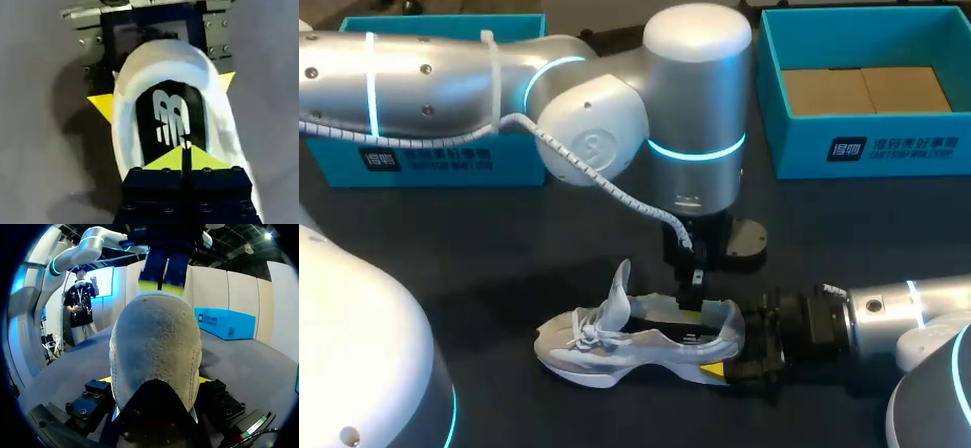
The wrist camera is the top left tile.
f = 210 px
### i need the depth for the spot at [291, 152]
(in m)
Roughly 0.227 metres.

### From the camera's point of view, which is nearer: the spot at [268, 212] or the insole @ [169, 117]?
The insole @ [169, 117].

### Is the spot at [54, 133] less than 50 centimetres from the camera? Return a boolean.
True

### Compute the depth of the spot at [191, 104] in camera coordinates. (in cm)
Roughly 16.9 centimetres.

